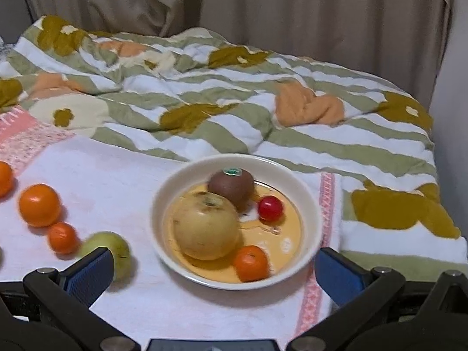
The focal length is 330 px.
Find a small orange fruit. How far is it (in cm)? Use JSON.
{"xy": [249, 263], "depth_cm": 31.2}
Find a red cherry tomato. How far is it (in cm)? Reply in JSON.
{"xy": [271, 207], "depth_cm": 37.4}
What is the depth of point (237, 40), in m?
1.447
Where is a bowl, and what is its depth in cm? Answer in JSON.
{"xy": [264, 170], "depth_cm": 42.9}
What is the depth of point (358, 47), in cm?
125.9
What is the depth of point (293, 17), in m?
1.282
